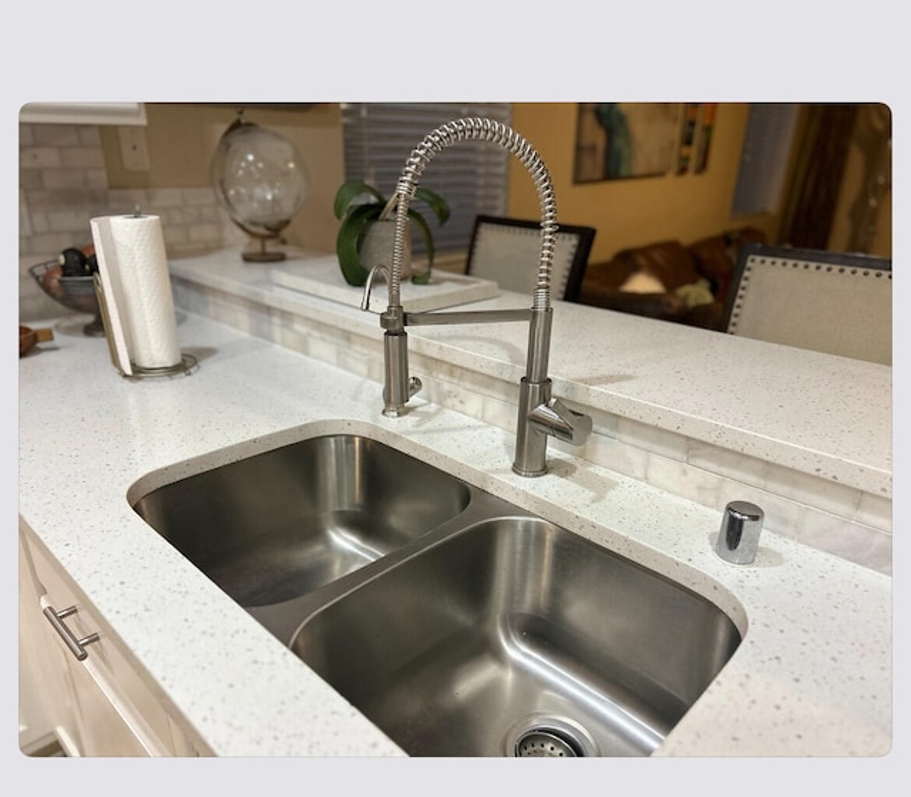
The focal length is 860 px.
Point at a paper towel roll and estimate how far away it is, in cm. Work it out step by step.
Location: (138, 286)
Opposite edges: (120, 217), (161, 367)
Span in pixels = √((161 − 120)² + (367 − 217)²) = 156 px
Real span ≈ 26.8 cm
Distance from the camera = focal length × real span ÷ span in pixels = 860 × 26.8 ÷ 156 = 147.7 cm
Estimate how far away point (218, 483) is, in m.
1.30
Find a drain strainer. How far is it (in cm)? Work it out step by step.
Location: (548, 739)
Opposite edges: (506, 736), (597, 745)
Span in pixels = √((597 − 506)² + (745 − 736)²) = 91 px
Real span ≈ 11.7 cm
Distance from the camera = focal length × real span ÷ span in pixels = 860 × 11.7 ÷ 91 = 110.6 cm
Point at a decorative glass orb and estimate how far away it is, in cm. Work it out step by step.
Location: (258, 182)
Opposite edges: (241, 113), (275, 259)
Span in pixels = √((275 − 241)² + (259 − 113)²) = 150 px
Real span ≈ 33.1 cm
Distance from the camera = focal length × real span ÷ span in pixels = 860 × 33.1 ÷ 150 = 189.8 cm
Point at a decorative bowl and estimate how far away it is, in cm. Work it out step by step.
Location: (70, 292)
Opposite edges: (37, 264), (103, 323)
Span in pixels = √((103 − 37)² + (323 − 264)²) = 89 px
Real span ≈ 17.6 cm
Distance from the camera = focal length × real span ÷ span in pixels = 860 × 17.6 ÷ 89 = 170.1 cm
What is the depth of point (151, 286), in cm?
148.5
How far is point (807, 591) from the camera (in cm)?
103.3
